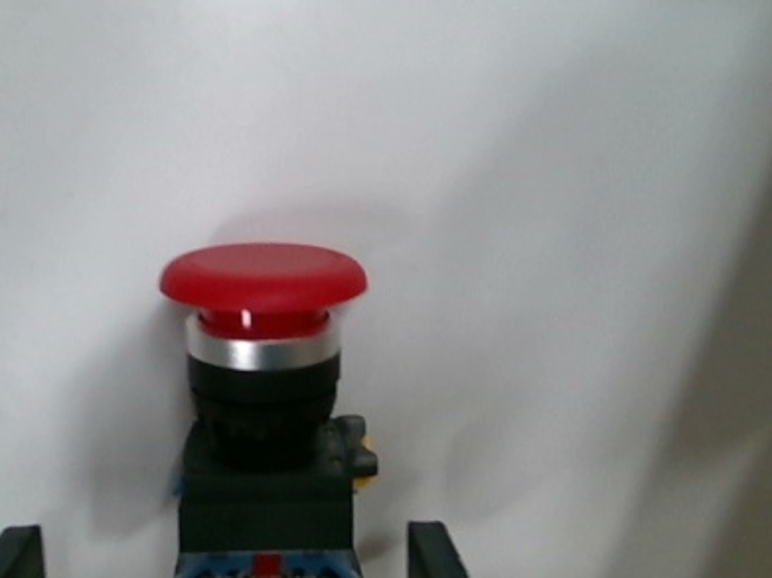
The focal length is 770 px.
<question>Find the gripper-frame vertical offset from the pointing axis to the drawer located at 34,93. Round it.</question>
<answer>10 cm up</answer>
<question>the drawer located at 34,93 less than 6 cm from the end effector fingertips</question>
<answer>no</answer>
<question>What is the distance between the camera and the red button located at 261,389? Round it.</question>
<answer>~14 cm</answer>
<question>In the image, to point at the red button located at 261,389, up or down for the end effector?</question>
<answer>up</answer>
